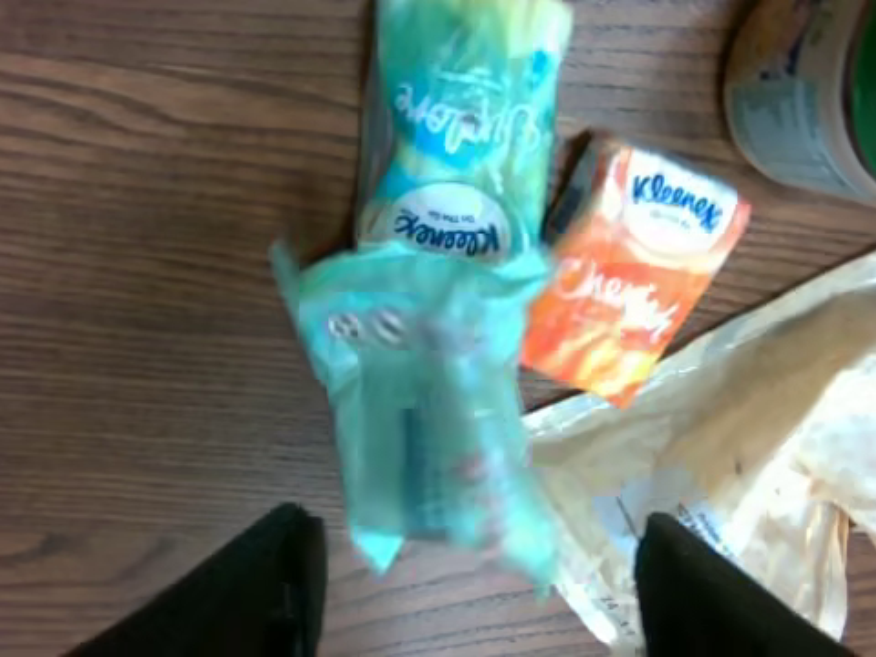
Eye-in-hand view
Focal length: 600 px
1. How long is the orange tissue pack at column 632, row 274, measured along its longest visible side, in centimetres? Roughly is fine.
approx. 7 cm
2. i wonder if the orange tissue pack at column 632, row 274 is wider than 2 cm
yes
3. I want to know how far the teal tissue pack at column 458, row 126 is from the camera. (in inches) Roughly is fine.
approx. 6 in
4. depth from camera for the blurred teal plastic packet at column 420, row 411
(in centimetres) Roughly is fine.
approx. 15 cm
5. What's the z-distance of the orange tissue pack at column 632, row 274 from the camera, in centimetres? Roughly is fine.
approx. 17 cm
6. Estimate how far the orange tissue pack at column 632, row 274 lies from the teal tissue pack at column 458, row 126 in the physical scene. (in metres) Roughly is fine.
approx. 0.06 m
